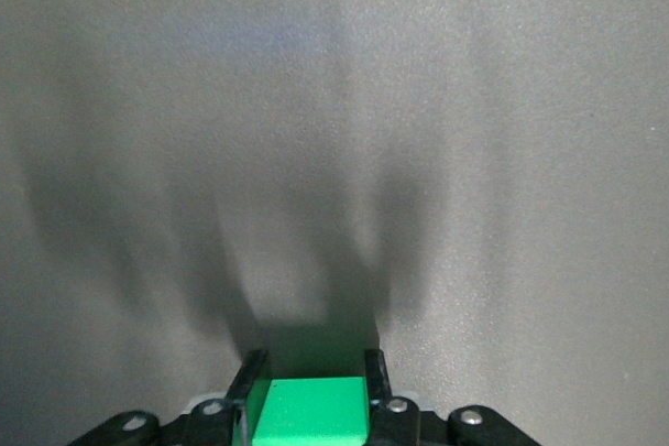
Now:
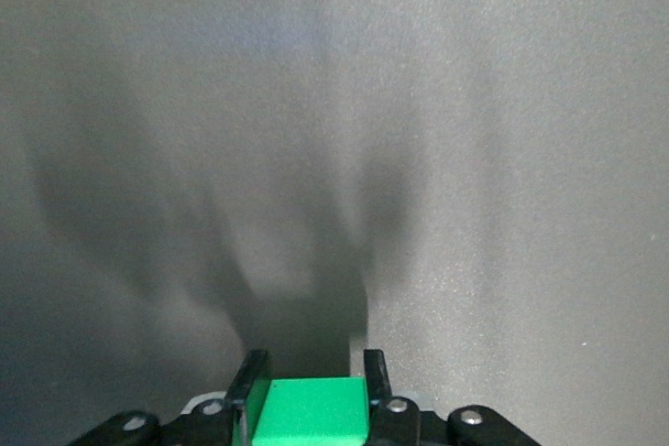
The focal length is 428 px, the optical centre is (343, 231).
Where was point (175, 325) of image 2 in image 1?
hidden
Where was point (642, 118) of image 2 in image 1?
[615, 269]
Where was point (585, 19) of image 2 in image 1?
[563, 179]
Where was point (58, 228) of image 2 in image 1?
[37, 351]
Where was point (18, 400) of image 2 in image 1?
out of view
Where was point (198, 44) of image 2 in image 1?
[181, 189]
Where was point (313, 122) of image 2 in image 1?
[293, 264]
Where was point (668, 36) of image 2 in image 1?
[641, 198]
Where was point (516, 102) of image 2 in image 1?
[494, 252]
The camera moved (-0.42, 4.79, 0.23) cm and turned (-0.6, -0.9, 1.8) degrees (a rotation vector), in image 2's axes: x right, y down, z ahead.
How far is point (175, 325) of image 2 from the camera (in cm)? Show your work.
In image 1: hidden, so can't triangulate
Estimated depth ≈ 16.9 cm
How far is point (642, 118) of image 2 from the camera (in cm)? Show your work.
In image 1: (615, 269)
Lens distortion: small
Without the rotation = (615, 269) rotated by (0.6, 0.9, -1.8) degrees = (625, 256)
Parallax in y = 256 - 118 = 138 px
Pixels from centre = 256 - 231 = 25 px
Depth = (focal length × move down - pixels from centre × move ahead) / parallax = (428 × 4.79 - 25 × 0.23) / 138 = (2050.12 - 5.75) / 138 = 2044.37 / 138 = 14.8 cm
